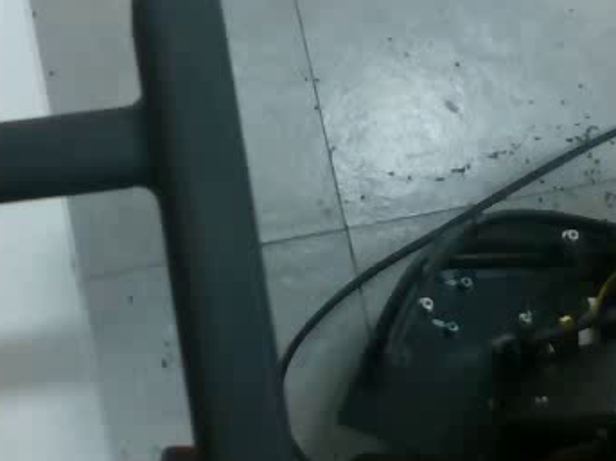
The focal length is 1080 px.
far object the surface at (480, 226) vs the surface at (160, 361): the surface at (160, 361)
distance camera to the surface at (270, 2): 0.882 m
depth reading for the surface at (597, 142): 0.904 m
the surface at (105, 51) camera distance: 0.849 m
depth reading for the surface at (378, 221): 0.858 m
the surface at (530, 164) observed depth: 0.891 m
